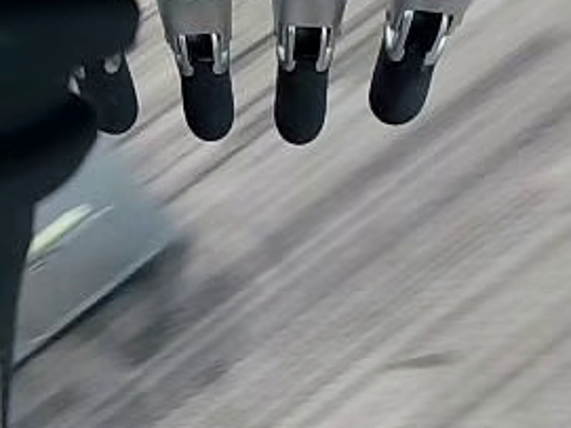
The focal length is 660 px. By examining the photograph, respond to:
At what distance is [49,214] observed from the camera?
1.628 feet

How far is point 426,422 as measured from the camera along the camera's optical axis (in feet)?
1.638

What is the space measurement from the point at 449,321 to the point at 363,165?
0.166 m

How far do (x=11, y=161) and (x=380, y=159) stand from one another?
570 millimetres

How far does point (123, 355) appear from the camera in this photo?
56.9 cm

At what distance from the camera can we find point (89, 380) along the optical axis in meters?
0.564

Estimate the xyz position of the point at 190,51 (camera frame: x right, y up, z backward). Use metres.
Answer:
(-0.025, 0.041, -0.176)

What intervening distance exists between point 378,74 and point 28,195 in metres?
0.136

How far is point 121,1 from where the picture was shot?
73mm

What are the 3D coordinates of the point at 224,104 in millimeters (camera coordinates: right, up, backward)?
(-18, 31, -195)

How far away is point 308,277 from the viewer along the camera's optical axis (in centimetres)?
57.3

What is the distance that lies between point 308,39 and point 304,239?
0.421 m

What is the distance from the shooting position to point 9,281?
66 mm

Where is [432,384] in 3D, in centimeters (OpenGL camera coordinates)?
(11.4, -13.3, -51.2)

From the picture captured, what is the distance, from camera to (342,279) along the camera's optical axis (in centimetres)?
56.6

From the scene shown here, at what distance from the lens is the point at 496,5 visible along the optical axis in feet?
2.223
